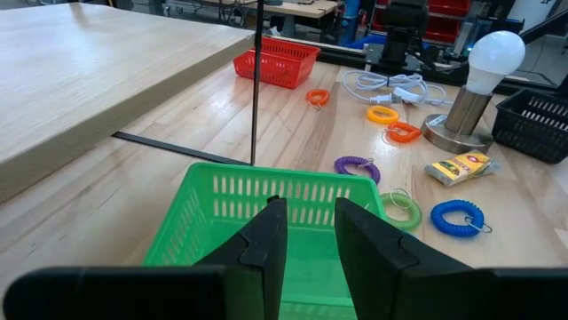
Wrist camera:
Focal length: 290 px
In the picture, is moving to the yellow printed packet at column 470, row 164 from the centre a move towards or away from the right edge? Towards
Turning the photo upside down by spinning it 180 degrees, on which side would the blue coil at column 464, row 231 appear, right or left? Left
